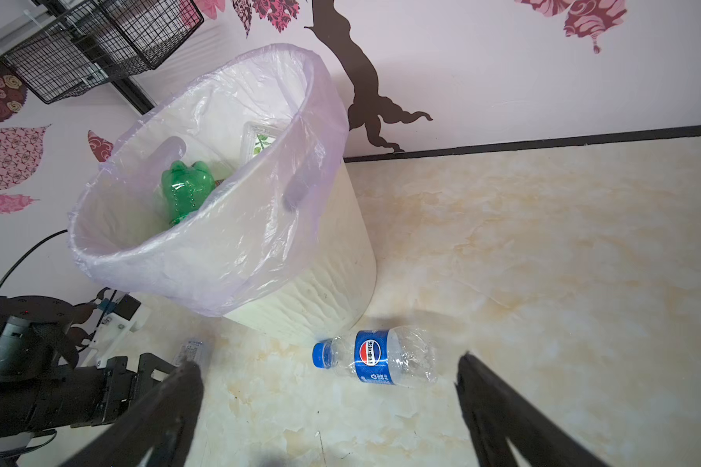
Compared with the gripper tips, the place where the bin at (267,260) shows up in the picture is higher.
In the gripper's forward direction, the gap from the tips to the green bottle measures 0.251 meters.
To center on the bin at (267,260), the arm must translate left.
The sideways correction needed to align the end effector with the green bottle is 0.172 meters to the left.
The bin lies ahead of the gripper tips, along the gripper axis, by 0.095 meters.
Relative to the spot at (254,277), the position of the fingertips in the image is lower.
